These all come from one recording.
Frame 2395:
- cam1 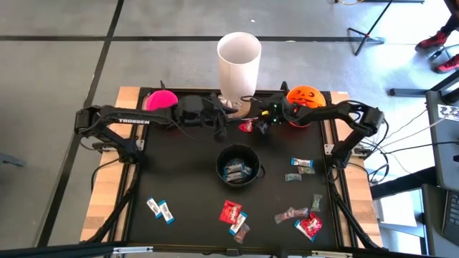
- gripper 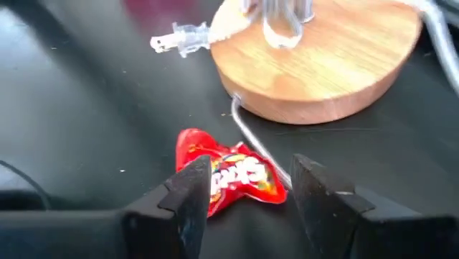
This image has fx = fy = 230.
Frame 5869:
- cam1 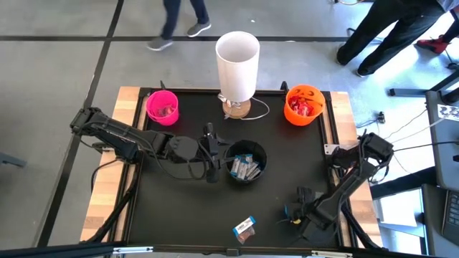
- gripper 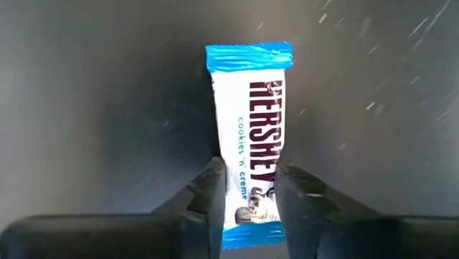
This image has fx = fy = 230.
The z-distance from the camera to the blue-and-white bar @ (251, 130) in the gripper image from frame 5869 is 95 millimeters.
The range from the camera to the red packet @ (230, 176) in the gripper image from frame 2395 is 135 millimeters.
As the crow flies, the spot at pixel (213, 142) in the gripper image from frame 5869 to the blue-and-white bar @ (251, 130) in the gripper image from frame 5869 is 22 millimeters.
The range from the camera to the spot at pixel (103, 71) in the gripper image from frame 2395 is 240 millimeters.
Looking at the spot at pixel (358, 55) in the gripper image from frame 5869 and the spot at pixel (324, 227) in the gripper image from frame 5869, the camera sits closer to the spot at pixel (324, 227) in the gripper image from frame 5869.
